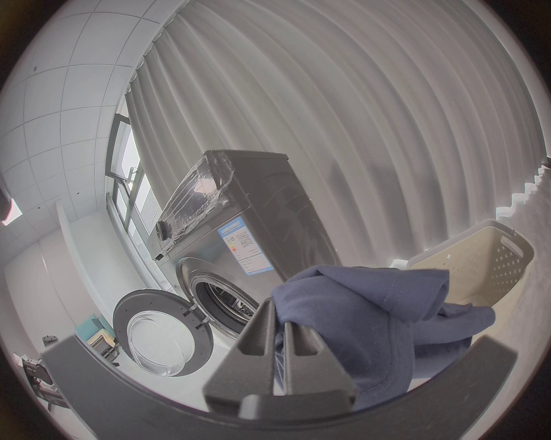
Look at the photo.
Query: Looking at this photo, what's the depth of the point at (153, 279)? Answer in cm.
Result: 268
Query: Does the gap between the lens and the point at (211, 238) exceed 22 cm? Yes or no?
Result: Yes.
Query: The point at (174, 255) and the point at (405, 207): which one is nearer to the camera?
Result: point at (174, 255)
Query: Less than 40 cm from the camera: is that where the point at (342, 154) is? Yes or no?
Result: No.
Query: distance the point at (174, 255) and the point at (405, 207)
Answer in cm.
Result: 97
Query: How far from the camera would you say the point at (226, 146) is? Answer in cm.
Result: 80
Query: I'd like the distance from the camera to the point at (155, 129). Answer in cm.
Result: 95
